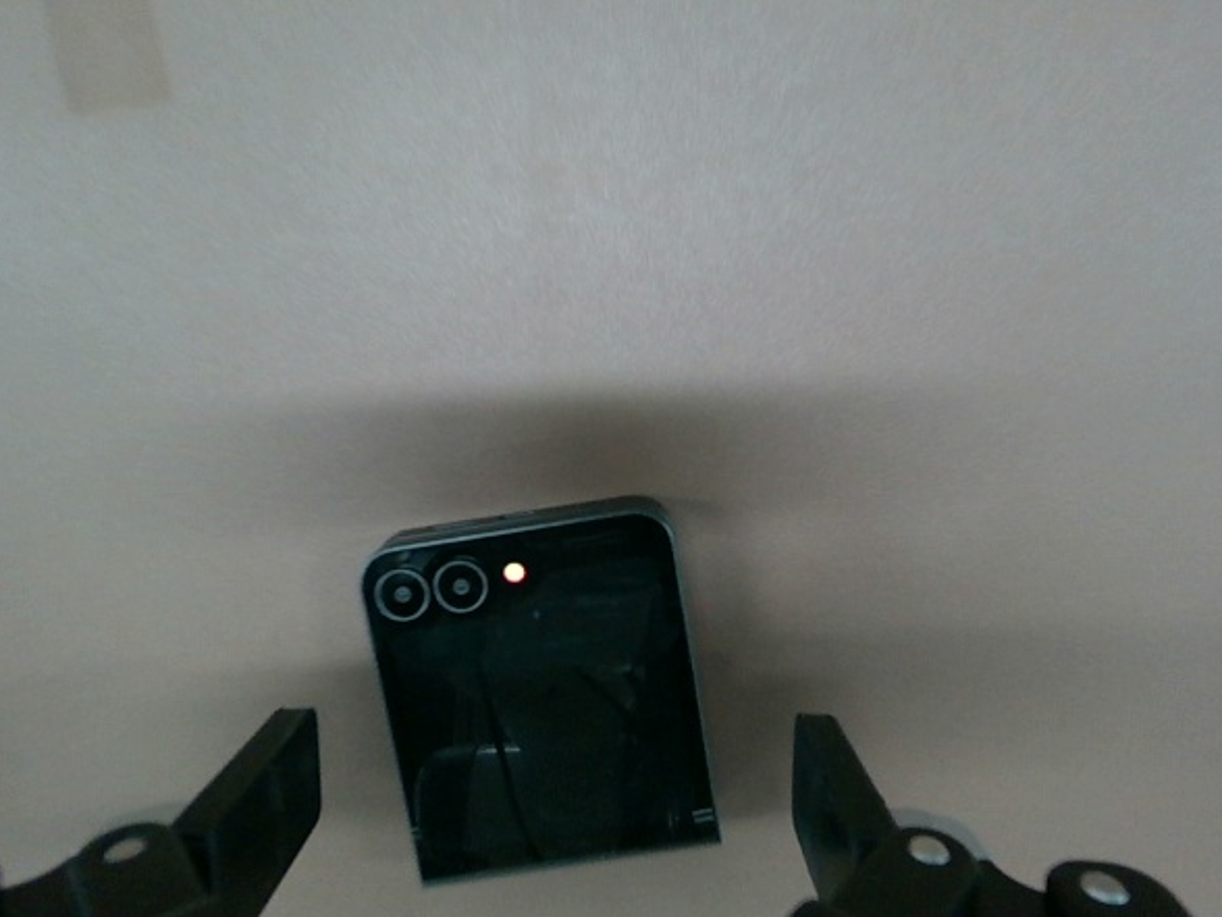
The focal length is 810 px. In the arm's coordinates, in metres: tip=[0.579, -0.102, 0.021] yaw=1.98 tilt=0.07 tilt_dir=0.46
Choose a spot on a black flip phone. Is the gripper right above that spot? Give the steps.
Black flip phone: pixel (530, 637)
Where the gripper would land: (561, 710)
Gap right in the picture ≈ -0.006 m
Gap up in the picture ≈ 0.017 m
Picture right, in the arm's axes = (cos(yaw), sin(yaw)) = (cos(1.98), sin(1.98)) = (-0.398, 0.917)
Picture up, in the arm's axes = (-sin(yaw), cos(yaw)) = (-0.917, -0.398)
Move = gap right * picture right + gap up * picture up = -0.006 * (-0.398, 0.917) + 0.017 * (-0.917, -0.398) = (-0.013, -0.012) m
Target = tip + move = (0.579, -0.102) + (-0.013, -0.012) = (0.566, -0.114) m
Length of the move = sqrt((-0.013)^2 + (-0.012)^2) = 0.018 m
Lined up (within 0.02 m)? 0.018 < 0.02, so yes
